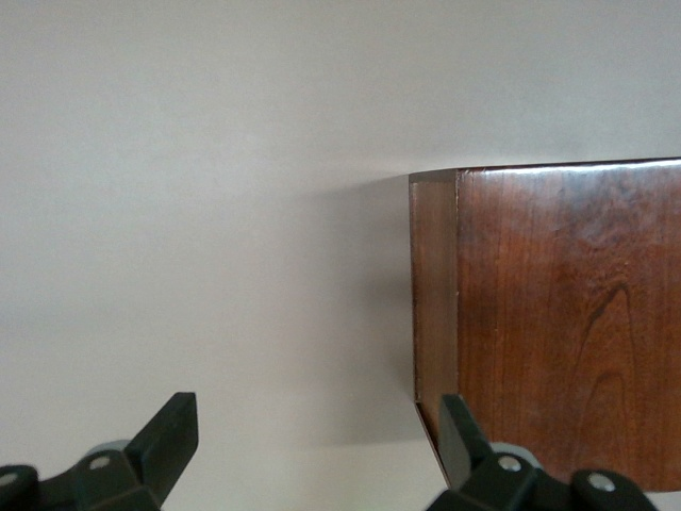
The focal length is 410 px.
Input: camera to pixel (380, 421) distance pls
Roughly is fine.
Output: 0.64 m
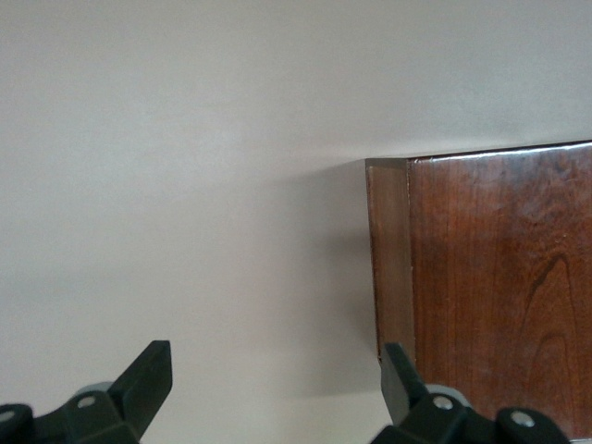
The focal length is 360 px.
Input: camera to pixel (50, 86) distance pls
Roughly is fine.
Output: 0.54 m
